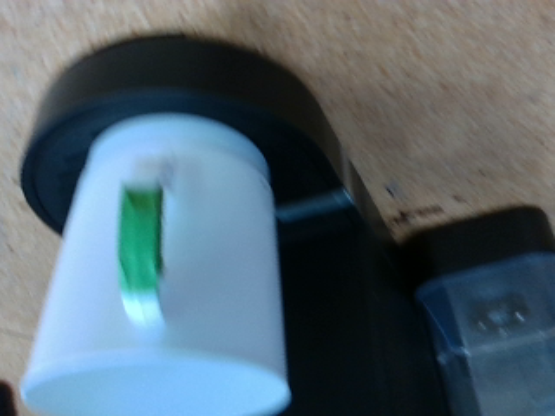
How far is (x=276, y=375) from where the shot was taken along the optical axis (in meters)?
0.14

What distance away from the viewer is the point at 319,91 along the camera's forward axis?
0.668 feet

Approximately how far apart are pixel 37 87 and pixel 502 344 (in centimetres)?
24.5

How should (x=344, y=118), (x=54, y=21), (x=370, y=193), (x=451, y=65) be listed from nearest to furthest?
(x=54, y=21), (x=451, y=65), (x=344, y=118), (x=370, y=193)

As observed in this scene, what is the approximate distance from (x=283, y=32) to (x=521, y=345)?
199 millimetres

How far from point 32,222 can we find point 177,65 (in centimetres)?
14.5

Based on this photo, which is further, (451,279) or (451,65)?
(451,279)

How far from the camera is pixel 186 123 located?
0.550 ft

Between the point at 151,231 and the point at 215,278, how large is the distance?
0.03 m

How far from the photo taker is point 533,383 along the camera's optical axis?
10.40 inches

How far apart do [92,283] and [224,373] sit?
40mm

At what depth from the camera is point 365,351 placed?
200mm

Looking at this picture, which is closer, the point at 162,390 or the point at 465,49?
the point at 162,390

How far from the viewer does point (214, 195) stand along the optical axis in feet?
0.50

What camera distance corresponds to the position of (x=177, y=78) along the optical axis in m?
0.17

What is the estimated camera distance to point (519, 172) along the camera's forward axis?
25.4cm

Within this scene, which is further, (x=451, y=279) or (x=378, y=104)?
(x=451, y=279)

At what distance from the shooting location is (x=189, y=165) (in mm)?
157

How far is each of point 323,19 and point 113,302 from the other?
0.11 meters

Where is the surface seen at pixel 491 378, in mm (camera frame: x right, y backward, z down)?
(104, -271, 87)

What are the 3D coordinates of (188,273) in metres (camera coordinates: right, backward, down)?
(-0.025, -0.133, 0.017)

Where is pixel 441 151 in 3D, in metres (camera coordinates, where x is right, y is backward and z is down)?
(0.069, -0.238, -0.025)

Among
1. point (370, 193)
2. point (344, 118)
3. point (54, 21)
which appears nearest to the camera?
point (54, 21)
